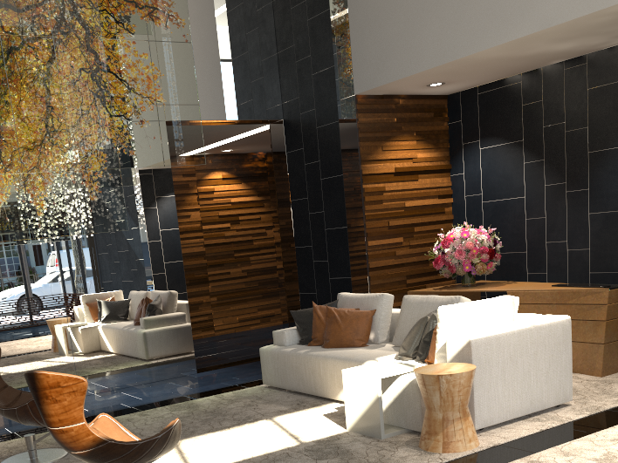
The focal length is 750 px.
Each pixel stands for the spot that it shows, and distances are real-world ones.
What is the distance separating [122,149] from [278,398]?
9.00 ft

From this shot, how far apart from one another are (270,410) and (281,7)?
4.98 meters

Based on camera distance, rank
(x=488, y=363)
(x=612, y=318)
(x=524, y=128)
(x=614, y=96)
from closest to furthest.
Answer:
(x=488, y=363)
(x=612, y=318)
(x=614, y=96)
(x=524, y=128)

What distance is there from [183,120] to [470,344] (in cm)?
394

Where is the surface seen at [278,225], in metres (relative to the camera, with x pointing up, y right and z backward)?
(0.08, -0.52, -12.77)

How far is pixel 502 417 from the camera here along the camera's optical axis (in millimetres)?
5137

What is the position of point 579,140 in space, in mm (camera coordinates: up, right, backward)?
(815, 2554, -7646)

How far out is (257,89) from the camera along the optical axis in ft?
30.4

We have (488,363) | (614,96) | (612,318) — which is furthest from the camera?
(614,96)

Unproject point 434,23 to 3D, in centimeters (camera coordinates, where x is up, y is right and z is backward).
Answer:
(179, 110, -733)

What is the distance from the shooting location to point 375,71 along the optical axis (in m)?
8.02

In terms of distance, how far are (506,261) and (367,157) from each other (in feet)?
6.15

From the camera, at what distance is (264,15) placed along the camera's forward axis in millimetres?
9361

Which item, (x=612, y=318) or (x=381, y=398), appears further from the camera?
(x=612, y=318)

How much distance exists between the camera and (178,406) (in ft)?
22.2

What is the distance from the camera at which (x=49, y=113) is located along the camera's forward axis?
692 cm

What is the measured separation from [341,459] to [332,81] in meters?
4.94

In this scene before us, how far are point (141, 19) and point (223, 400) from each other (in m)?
3.61

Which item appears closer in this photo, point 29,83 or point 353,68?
point 29,83

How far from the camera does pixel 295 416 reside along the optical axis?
598cm

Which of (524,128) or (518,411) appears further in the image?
(524,128)

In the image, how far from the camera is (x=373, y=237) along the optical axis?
8354 millimetres

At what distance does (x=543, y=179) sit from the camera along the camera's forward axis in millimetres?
7992
